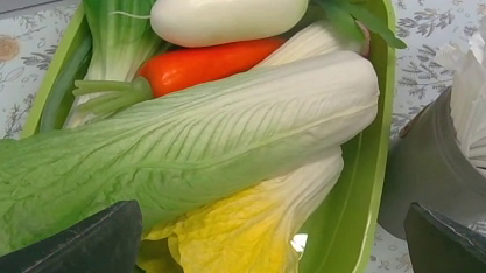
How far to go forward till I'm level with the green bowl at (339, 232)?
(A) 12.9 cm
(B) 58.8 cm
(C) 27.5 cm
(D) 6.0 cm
A
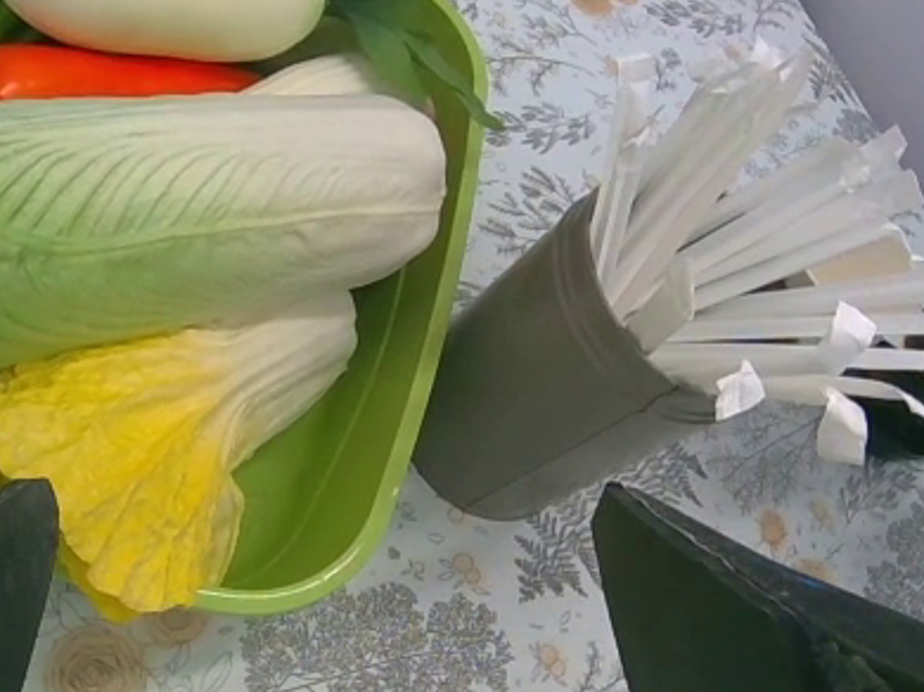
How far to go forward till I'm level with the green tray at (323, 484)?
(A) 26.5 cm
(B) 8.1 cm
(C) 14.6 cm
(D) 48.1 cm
C
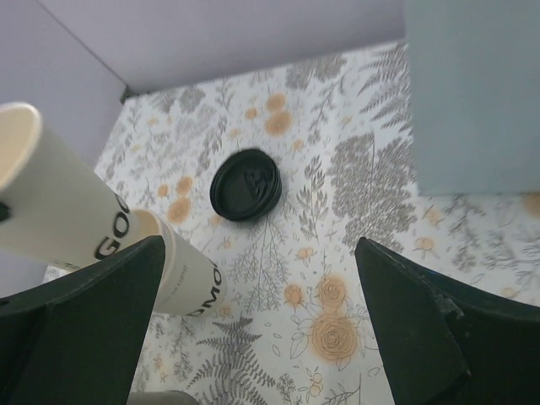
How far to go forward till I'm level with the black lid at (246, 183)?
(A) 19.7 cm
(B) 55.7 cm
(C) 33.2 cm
A
